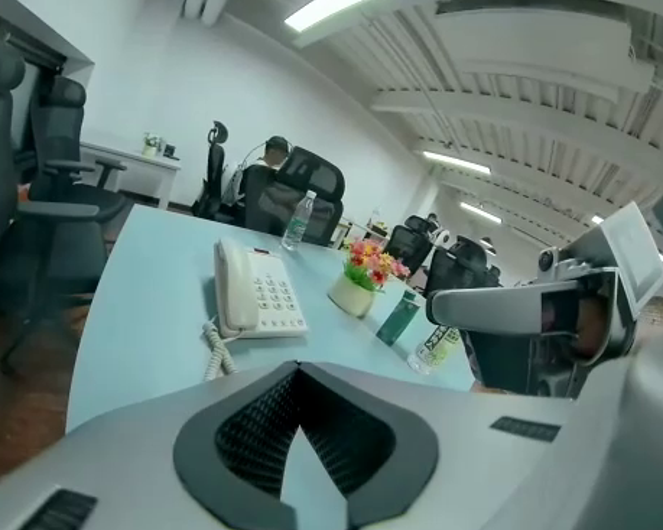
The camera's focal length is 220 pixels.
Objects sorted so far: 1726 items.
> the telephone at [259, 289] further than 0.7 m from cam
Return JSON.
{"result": false}
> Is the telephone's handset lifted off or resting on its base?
The handset is resting on its base.
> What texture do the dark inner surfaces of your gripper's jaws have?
They have a bumpy, grid-like texture.
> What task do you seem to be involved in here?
I seem to be getting ready to handle the objects on an office table, though none is in my gripper yet.
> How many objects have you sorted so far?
1726 items
